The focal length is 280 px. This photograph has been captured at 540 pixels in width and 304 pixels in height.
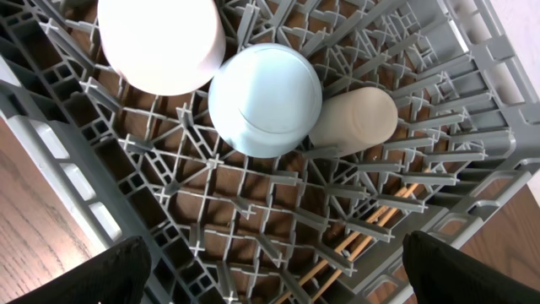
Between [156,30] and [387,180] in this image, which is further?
[387,180]

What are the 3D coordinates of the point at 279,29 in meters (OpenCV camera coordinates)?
(0.010, -0.156, 0.345)

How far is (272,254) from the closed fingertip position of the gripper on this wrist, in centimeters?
20.8

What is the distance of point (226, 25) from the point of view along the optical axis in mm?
330

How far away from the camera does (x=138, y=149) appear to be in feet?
0.957

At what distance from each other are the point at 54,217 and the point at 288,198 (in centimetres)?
25.6

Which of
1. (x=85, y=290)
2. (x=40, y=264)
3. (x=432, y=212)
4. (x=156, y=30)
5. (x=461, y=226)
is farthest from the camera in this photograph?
(x=432, y=212)

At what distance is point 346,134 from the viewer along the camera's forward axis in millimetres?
274

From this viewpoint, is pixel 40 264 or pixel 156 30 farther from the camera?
pixel 40 264

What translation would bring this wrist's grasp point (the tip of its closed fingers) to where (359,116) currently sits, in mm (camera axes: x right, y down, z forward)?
(86, -69, 170)

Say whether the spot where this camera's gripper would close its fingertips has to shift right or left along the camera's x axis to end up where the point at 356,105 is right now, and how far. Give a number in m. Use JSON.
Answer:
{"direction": "right", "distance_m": 0.083}

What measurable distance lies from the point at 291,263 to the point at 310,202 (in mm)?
80

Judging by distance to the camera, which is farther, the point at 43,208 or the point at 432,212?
the point at 432,212

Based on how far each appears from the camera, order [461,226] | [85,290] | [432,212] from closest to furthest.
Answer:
[85,290] < [461,226] < [432,212]

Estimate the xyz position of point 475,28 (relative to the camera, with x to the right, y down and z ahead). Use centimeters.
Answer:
(26.6, -16.2, 35.4)

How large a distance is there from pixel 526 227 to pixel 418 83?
0.335 meters

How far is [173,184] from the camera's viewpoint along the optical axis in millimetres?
300

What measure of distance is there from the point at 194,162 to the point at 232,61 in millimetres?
125

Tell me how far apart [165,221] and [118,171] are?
7.5cm

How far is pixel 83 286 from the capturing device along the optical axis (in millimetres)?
64

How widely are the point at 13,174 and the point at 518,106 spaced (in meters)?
0.600

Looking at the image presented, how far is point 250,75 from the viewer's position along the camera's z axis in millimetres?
249

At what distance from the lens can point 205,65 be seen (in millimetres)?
262

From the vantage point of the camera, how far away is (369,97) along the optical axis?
267mm

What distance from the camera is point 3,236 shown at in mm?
271

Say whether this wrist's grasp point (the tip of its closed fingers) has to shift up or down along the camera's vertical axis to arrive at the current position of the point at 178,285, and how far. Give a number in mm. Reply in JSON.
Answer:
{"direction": "down", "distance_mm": 107}

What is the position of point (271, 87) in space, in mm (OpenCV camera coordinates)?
(0, -60, 254)
